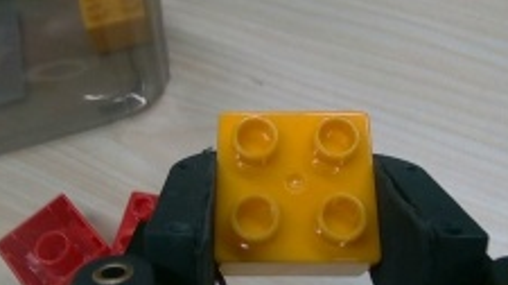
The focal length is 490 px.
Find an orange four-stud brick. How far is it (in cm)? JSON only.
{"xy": [294, 191], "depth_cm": 9.6}
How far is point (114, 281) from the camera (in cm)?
6.6
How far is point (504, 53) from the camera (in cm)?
25.7
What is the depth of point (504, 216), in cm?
21.0
